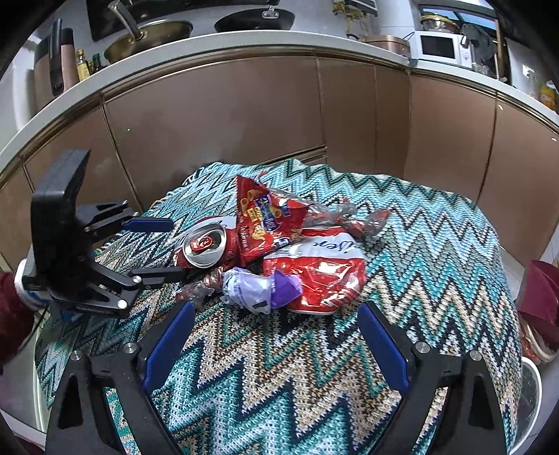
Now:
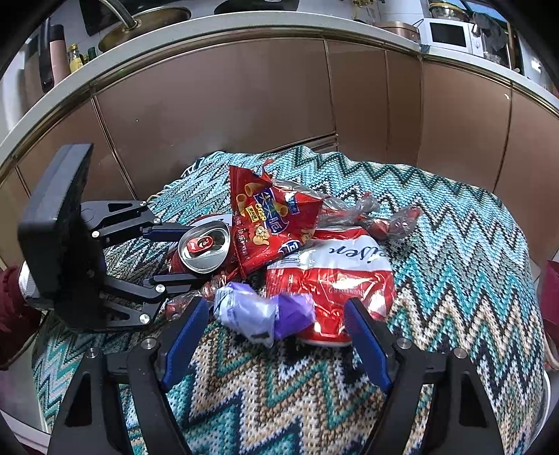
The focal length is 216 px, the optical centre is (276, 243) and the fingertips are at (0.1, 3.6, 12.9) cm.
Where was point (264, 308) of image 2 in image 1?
[263, 282]
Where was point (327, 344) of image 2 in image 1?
[312, 313]
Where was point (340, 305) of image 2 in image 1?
[323, 285]
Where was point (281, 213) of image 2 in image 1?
[275, 215]
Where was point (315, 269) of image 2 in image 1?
[302, 258]
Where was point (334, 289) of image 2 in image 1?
[317, 272]
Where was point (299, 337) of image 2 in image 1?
[290, 308]
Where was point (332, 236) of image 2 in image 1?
[316, 233]
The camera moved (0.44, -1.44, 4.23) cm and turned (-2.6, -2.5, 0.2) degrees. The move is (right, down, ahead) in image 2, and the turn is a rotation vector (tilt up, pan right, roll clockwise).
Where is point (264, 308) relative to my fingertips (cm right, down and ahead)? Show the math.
In image 1: (263, 282)
Lens distortion: small
With the camera's turn undone = (263, 282) rotated by (2.6, 2.5, -0.2) degrees = (273, 272)
Parallax in y = 272 - 308 = -36 px
Pixels from centre = 272 - 243 = 29 px
Depth = (focal length * move down - pixels from centre * move ahead) / parallax = (216 * (-1.44) - 29 * 4.23) / (-36) = (-311.04 - 122.67) / (-36) = -433.71 / (-36) = 12.0 cm
Right of the camera ≈ -0.7 cm
Down from the camera ≈ 3.8 cm
Offset = (right, down, depth) - fingertips = (-0.7, 3.8, 12.0) - (0.1, 3.6, 12.9) = (-0.8, 0.2, -0.9) cm
Between the fingers? yes
